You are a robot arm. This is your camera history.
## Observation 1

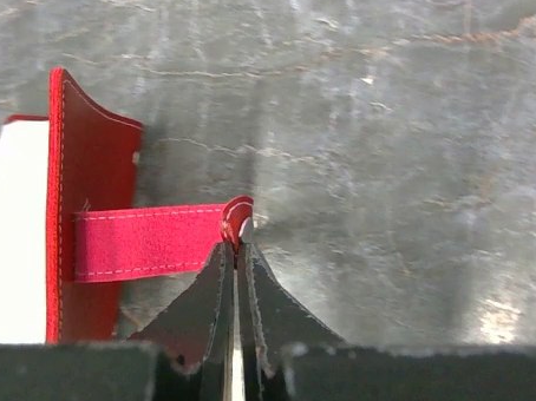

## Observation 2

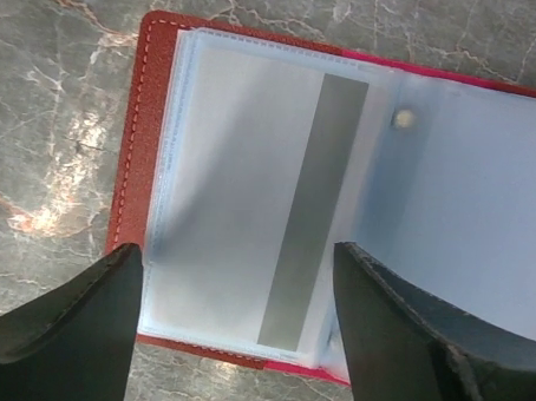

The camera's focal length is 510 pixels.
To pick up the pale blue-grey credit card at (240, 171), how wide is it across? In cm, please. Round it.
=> 6
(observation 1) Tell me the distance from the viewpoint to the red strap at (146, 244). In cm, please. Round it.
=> 16
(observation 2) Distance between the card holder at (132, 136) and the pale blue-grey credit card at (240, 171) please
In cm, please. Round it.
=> 3
